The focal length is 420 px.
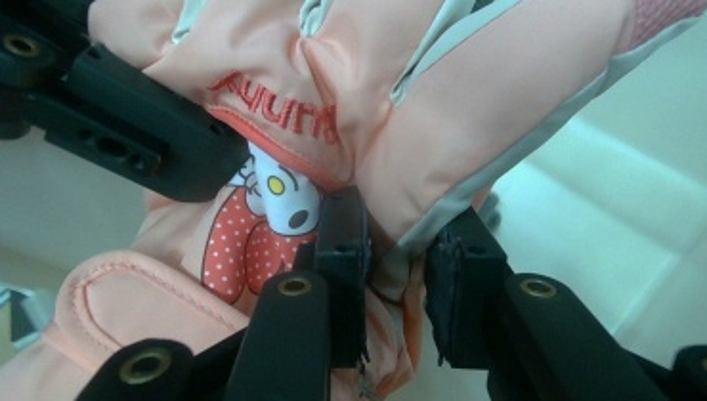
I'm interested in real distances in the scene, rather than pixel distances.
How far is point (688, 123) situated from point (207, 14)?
243 mm

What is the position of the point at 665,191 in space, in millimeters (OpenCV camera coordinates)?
(178, -5, 236)

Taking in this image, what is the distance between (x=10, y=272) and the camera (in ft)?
0.52

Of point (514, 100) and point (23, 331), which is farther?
point (23, 331)

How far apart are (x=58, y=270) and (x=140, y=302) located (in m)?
0.12

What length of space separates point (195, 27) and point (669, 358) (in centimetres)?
24.7

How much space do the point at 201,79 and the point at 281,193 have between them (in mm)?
28

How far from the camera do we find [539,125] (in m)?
0.08

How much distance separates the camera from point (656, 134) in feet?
0.75

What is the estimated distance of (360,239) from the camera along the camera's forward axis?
0.259ft

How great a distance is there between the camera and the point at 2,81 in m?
0.07

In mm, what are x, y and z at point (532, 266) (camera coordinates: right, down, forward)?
(98, 36, 227)

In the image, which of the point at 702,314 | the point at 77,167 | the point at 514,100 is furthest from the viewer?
the point at 702,314

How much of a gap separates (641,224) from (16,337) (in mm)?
388

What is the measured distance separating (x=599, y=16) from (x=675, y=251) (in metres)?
0.21

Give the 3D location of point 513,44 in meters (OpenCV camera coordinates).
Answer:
(0.028, -0.028, 0.074)

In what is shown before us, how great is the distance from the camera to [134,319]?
0.289 feet

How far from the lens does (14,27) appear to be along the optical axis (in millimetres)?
77

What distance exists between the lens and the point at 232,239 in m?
0.09

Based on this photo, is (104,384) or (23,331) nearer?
(104,384)

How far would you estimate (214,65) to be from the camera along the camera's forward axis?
0.08m

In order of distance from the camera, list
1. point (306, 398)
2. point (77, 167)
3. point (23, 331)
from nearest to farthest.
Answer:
point (306, 398) → point (77, 167) → point (23, 331)
